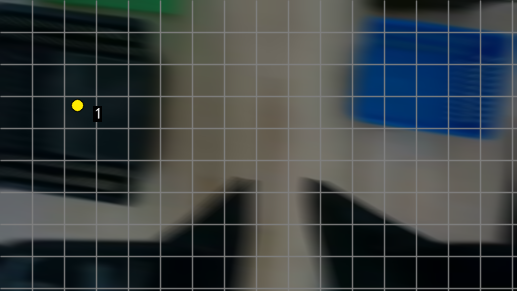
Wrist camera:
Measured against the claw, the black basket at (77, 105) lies left.
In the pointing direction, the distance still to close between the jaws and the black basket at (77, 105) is 9.4 inches.
